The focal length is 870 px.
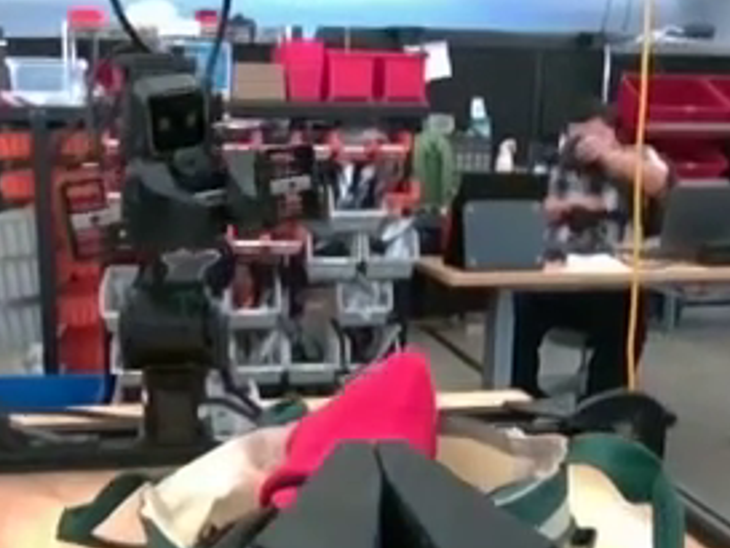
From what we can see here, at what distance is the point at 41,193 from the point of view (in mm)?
2659

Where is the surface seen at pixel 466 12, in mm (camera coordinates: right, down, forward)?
(574, -1519, 5240)

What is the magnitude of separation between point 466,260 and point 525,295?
0.44 metres

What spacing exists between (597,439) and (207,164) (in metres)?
0.35

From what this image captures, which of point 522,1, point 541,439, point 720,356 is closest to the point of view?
point 541,439

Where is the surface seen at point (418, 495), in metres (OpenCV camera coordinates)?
(0.005, 0.022, 0.087)

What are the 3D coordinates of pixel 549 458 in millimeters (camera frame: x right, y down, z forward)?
(77, 78, 370)

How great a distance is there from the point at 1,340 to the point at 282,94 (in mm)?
1330

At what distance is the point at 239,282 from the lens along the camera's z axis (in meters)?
2.36

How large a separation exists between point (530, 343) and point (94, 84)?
1653mm

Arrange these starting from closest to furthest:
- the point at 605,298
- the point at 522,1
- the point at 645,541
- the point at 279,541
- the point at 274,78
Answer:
the point at 279,541 → the point at 645,541 → the point at 274,78 → the point at 605,298 → the point at 522,1

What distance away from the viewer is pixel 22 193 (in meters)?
2.79

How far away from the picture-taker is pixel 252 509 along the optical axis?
0.34 metres

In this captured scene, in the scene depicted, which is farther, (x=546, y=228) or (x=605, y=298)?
(x=605, y=298)

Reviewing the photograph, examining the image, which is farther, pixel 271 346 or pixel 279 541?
pixel 271 346

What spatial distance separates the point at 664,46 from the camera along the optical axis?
207.05 inches

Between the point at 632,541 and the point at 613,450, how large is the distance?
0.31m

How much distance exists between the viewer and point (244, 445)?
0.39m

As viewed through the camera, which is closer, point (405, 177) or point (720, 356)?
point (405, 177)

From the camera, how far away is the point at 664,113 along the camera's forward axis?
443.8cm

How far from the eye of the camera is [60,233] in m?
2.65

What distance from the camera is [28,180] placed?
9.068 ft

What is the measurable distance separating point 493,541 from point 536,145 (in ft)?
16.40
